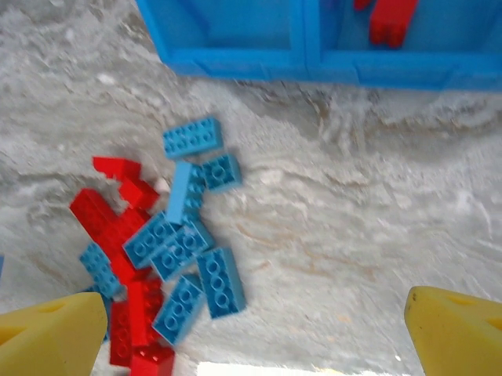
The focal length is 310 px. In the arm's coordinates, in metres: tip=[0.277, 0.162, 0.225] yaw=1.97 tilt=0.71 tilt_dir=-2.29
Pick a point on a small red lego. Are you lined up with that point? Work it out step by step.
Small red lego: pixel (152, 360)
Where the gripper would land, going straight down: (334, 264)
Gap right in the picture ~ -0.178 m
Gap up in the picture ~ -0.092 m
Picture right, in the arm's axes = (cos(yaw), sin(yaw)) = (cos(1.97), sin(1.97)) = (-0.389, 0.921)
Picture up, in the arm's axes = (-sin(yaw), cos(yaw)) = (-0.921, -0.389)
Move = gap right * picture right + gap up * picture up = -0.178 * (-0.389, 0.921) + (-0.092) * (-0.921, -0.389) = (0.154, -0.128) m
Target = tip + move = (0.277, 0.162) + (0.154, -0.128) = (0.431, 0.034) m
Length of the move = sqrt(0.154**2 + (-0.128)**2) = 0.200 m
Lined up (within 0.02 m)? 0.200 >= 0.02, so no
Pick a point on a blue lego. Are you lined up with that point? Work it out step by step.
Blue lego: pixel (220, 280)
Where the gripper would land, going straight down: (334, 264)
Gap right in the picture ~ -0.108 m
Gap up in the picture ~ -0.013 m
Picture right, in the arm's axes = (cos(yaw), sin(yaw)) = (cos(1.97), sin(1.97)) = (-0.389, 0.921)
Picture up, in the arm's axes = (-sin(yaw), cos(yaw)) = (-0.921, -0.389)
Move = gap right * picture right + gap up * picture up = -0.108 * (-0.389, 0.921) + (-0.013) * (-0.921, -0.389) = (0.054, -0.094) m
Target = tip + move = (0.277, 0.162) + (0.054, -0.094) = (0.331, 0.068) m
Length of the move = sqrt(0.054**2 + (-0.094)**2) = 0.108 m
Lined up (within 0.02 m)? 0.108 >= 0.02, so no
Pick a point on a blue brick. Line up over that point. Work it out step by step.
Blue brick: pixel (199, 136)
Where the gripper would land, going straight down: (334, 264)
Gap right in the picture ~ -0.128 m
Gap up in the picture ~ 0.136 m
Picture right, in the arm's axes = (cos(yaw), sin(yaw)) = (cos(1.97), sin(1.97)) = (-0.389, 0.921)
Picture up, in the arm's axes = (-sin(yaw), cos(yaw)) = (-0.921, -0.389)
Move = gap right * picture right + gap up * picture up = -0.128 * (-0.389, 0.921) + 0.136 * (-0.921, -0.389) = (-0.075, -0.171) m
Target = tip + move = (0.277, 0.162) + (-0.075, -0.171) = (0.202, -0.009) m
Length of the move = sqrt((-0.075)**2 + (-0.171)**2) = 0.187 m
Lined up before moving (within 0.02 m)? 0.187 >= 0.02, so no
